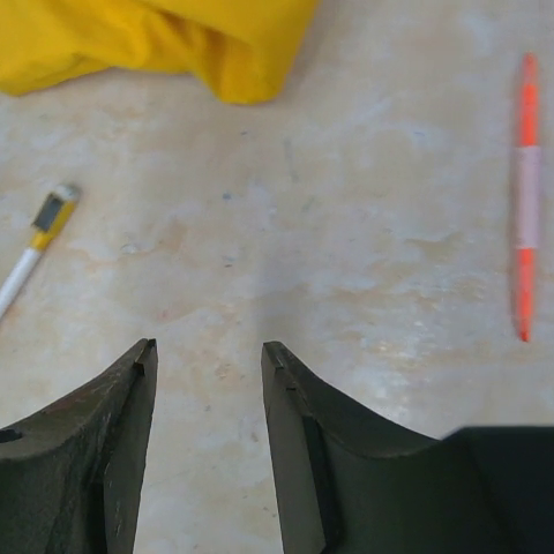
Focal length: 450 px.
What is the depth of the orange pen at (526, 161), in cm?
21.9
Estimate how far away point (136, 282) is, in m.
0.261
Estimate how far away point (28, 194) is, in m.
0.273
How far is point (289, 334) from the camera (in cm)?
24.5
